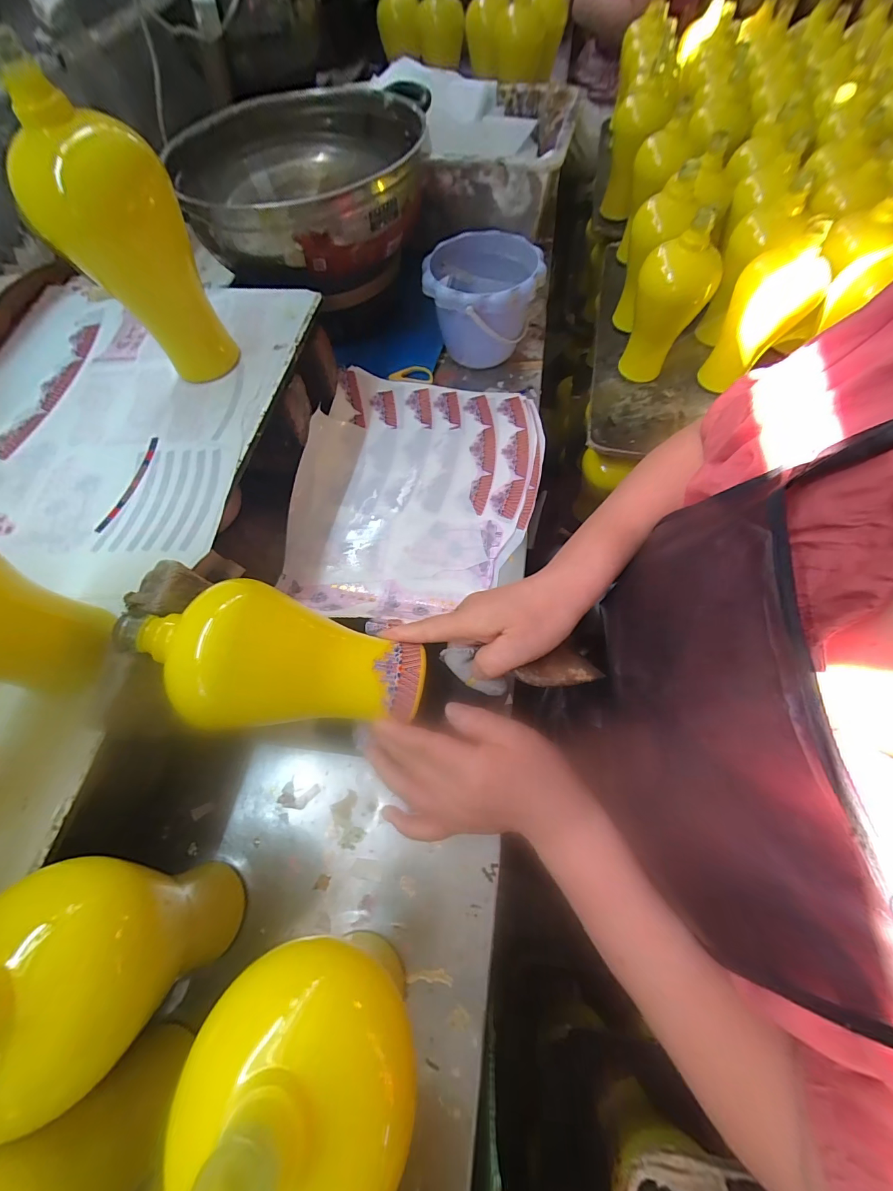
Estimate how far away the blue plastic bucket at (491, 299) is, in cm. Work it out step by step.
Endpoints: (483, 230), (483, 369)
Real size ≈ 20.1 cm
Size in the image = 369 - 230 = 139 px
Focal length ≈ 400 px
Distance from the camera = focal length · real size / size in the image = 400 · 20.1 / 139 = 57.8 cm
